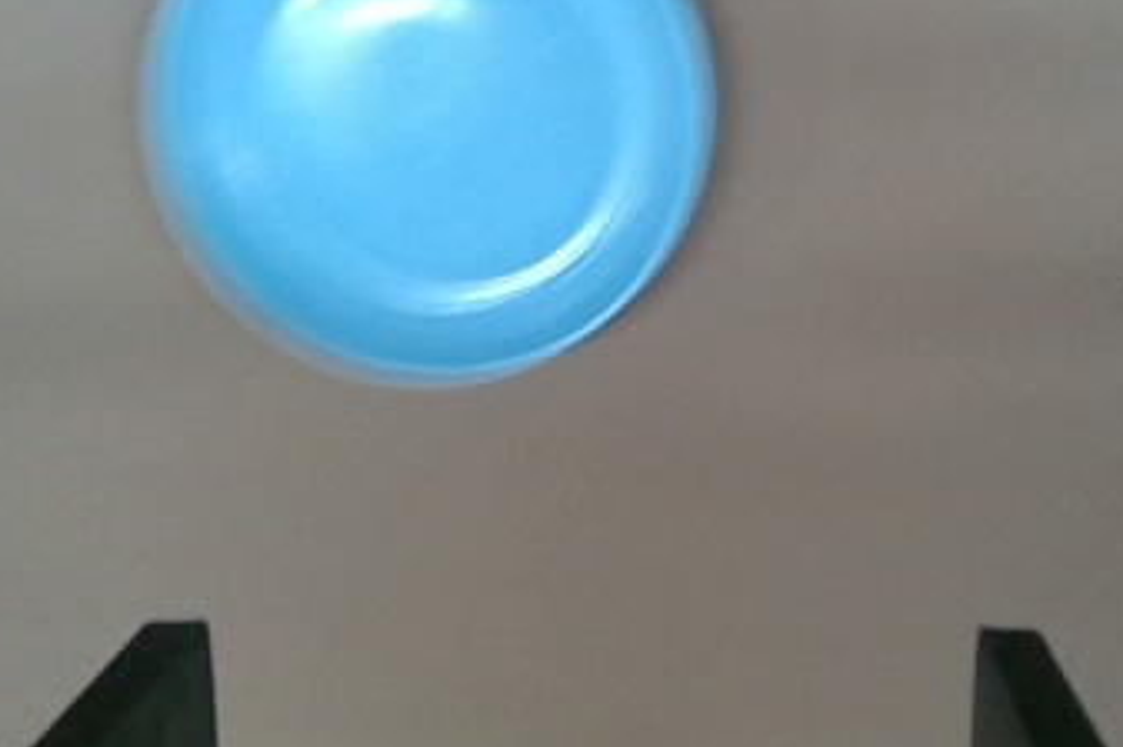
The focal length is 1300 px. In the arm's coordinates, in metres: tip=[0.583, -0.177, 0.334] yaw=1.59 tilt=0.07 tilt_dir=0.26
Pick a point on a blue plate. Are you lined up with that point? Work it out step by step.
Blue plate: pixel (431, 78)
Going straight down, the gripper lands at: (631, 246)
Gap right in the image ≈ -0.073 m
Gap up in the image ≈ 0.062 m
Image right, in the arm's axes = (cos(yaw), sin(yaw)) = (cos(1.59), sin(1.59)) = (-0.019, 1.000)
Image up, in the arm's axes = (-sin(yaw), cos(yaw)) = (-1.000, -0.019)
Move = gap right · image right + gap up · image up = -0.073 · (-0.019, 1.000) + 0.062 · (-1.000, -0.019) = (-0.061, -0.074) m
New position = tip + move = (0.583, -0.177) + (-0.061, -0.074) = (0.522, -0.251) m
Distance to move = √((-0.061)² + (-0.074)²) = 0.096 m
Lined up (within 0.02 m)? 0.096 ≥ 0.02, so no
